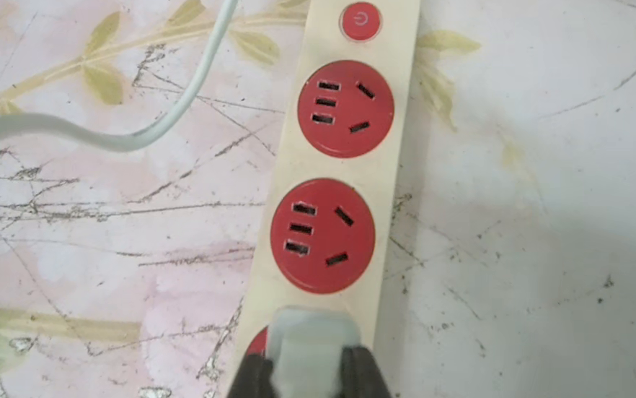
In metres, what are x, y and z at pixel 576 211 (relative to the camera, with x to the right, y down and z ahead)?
(0.104, 0.003, 0.204)

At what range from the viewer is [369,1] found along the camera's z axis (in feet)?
0.68

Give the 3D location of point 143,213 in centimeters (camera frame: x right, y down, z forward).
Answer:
(-8.1, 0.5, 22.7)

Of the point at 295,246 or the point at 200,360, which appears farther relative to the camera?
the point at 200,360

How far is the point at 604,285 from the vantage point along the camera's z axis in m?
0.20

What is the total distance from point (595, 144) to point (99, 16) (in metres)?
0.25

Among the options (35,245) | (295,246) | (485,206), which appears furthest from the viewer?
(35,245)

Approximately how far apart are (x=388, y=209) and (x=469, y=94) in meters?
0.07

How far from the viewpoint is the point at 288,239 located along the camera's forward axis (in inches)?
7.32

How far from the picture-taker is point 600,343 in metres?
0.20

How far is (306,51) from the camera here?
0.671 ft

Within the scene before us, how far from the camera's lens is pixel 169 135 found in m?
0.23

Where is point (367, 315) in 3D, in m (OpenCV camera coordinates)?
(0.017, 0.036, 0.181)

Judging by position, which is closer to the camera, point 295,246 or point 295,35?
point 295,246

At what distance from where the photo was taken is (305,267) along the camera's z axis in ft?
0.60

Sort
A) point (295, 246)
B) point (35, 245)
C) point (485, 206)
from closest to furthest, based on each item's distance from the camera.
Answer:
point (295, 246) < point (485, 206) < point (35, 245)

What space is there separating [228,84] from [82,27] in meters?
0.09

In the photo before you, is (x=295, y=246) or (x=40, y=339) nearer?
(x=295, y=246)

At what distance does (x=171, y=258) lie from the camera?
22.1cm

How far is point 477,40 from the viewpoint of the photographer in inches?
8.75

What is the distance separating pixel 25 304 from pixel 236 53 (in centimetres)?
14.5

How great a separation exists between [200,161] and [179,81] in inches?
1.69

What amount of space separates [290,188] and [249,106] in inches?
2.30
